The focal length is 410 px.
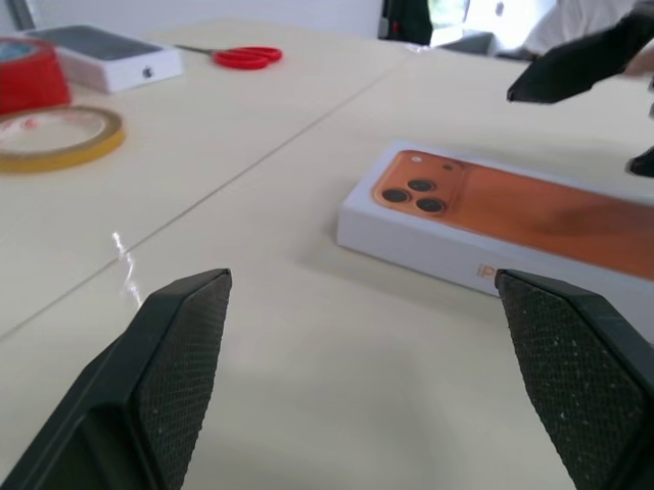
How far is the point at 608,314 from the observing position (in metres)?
0.07

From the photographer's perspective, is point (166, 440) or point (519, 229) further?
point (519, 229)

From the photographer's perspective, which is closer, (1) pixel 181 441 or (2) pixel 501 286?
(1) pixel 181 441

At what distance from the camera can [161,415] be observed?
0.06 meters

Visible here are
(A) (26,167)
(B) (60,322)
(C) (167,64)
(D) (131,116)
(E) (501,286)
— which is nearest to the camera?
(E) (501,286)

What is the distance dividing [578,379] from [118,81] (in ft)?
1.57

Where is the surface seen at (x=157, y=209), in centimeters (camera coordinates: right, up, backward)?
(-10.7, 2.4, -25.2)

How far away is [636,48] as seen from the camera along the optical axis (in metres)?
0.20

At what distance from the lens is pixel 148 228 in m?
0.24

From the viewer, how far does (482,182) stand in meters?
0.24

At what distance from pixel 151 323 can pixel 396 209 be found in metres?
0.16

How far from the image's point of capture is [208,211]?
253 millimetres

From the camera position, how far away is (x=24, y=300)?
188 millimetres

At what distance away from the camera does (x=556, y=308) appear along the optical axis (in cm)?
7.6

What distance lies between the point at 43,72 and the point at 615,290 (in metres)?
0.46

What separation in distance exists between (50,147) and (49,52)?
108mm

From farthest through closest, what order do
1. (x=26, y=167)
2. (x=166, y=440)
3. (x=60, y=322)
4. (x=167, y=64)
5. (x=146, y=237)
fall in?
(x=167, y=64) → (x=26, y=167) → (x=146, y=237) → (x=60, y=322) → (x=166, y=440)

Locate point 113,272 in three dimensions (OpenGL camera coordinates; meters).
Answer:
(-0.110, -0.013, -0.206)

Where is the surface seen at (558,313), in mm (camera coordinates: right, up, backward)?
(44, -13, -76)

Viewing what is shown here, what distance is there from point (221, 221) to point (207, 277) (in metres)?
0.16

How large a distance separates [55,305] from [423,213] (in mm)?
185

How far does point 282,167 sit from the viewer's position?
11.94 inches
